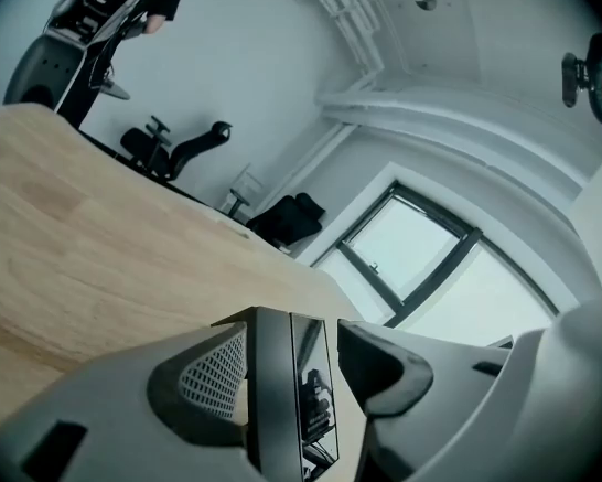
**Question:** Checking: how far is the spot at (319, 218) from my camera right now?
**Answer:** Looks like 165.0 cm.

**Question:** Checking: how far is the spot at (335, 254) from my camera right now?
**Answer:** Looks like 179.5 cm.

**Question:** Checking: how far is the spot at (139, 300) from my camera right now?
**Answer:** Looks like 14.0 cm.

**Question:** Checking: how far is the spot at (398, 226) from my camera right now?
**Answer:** Looks like 151.4 cm.

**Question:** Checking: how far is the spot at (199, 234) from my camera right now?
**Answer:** Looks like 32.6 cm.

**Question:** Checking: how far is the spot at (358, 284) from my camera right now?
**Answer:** Looks like 153.8 cm.

